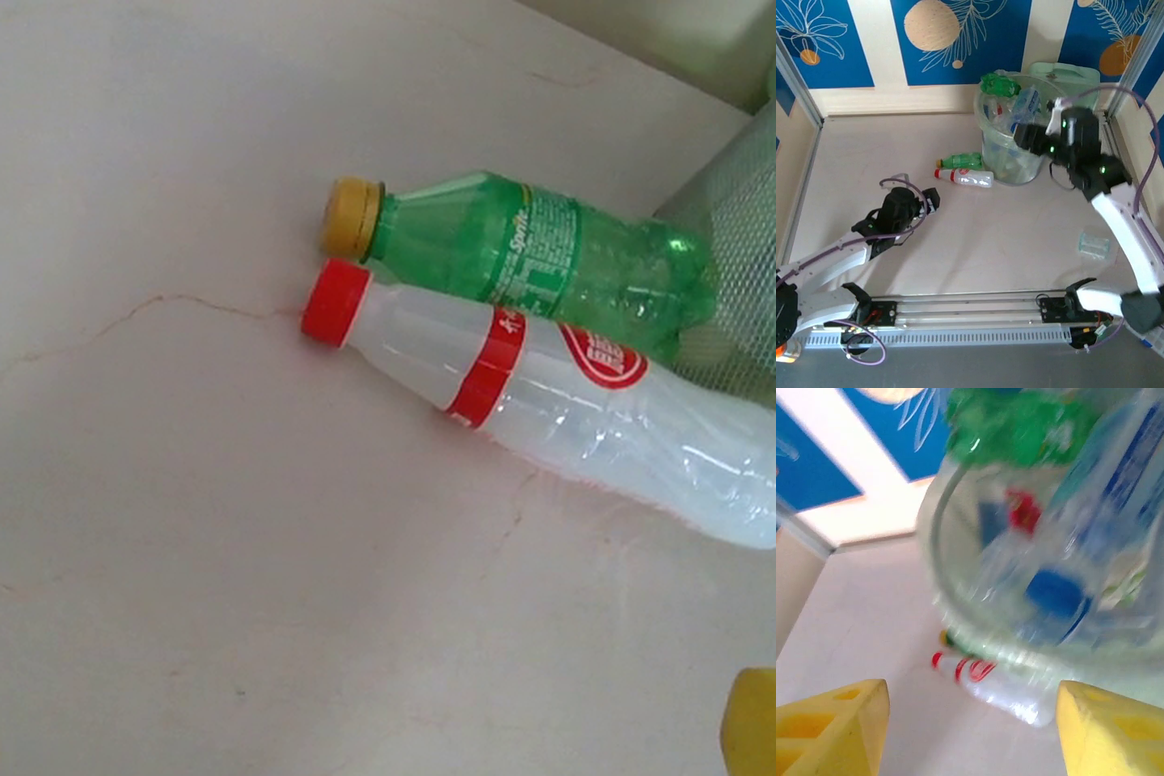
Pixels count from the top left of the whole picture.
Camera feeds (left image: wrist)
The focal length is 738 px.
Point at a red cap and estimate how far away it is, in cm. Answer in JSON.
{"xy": [335, 304], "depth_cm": 26.1}
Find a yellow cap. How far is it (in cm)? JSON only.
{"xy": [352, 218], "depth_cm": 27.9}
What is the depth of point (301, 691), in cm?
22.3
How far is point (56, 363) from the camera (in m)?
0.23
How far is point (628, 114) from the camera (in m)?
0.46
